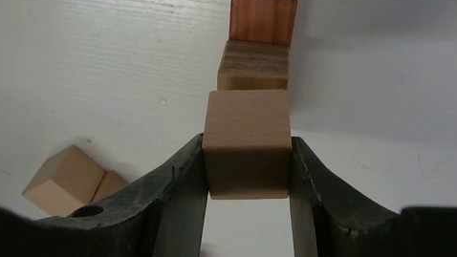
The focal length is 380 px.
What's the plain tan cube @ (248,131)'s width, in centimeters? 3.1
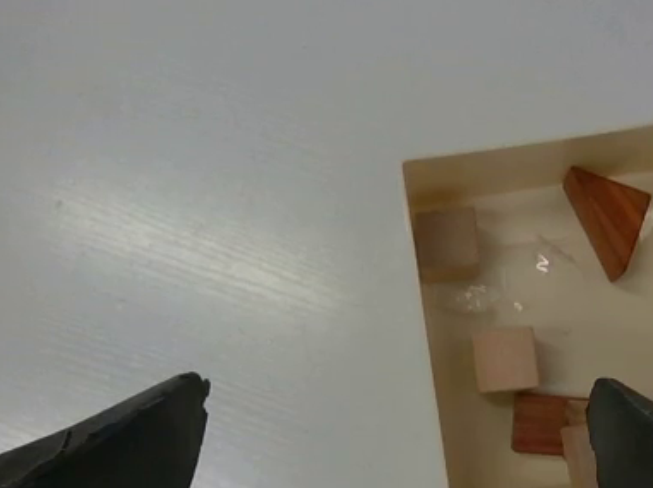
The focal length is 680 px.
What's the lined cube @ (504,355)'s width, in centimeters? 2.9
